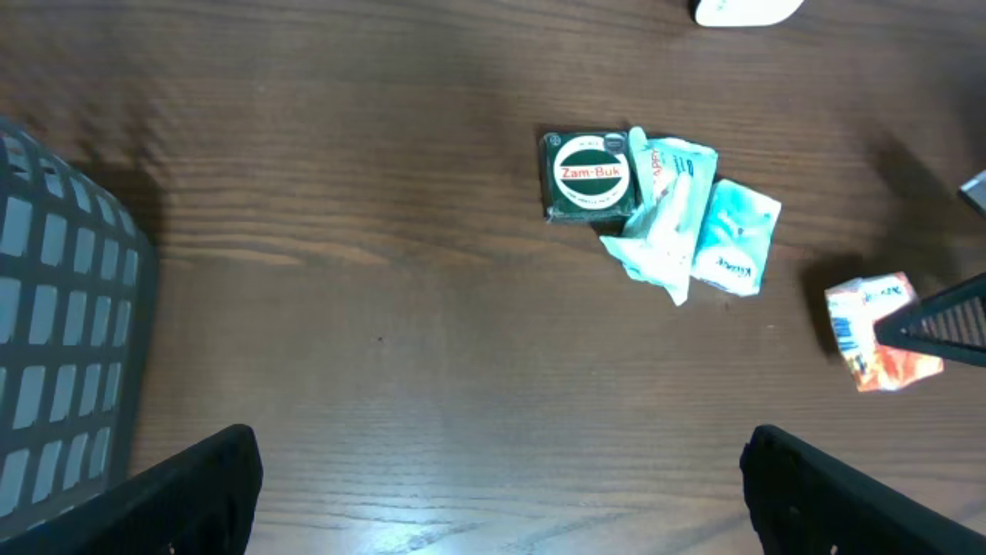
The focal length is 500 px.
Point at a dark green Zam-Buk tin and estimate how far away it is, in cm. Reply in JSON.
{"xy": [590, 191], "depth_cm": 36.0}
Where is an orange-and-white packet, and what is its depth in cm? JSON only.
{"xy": [888, 369], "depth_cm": 34.6}
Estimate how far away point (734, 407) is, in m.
0.371
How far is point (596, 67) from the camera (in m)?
0.405
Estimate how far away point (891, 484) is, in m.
0.373
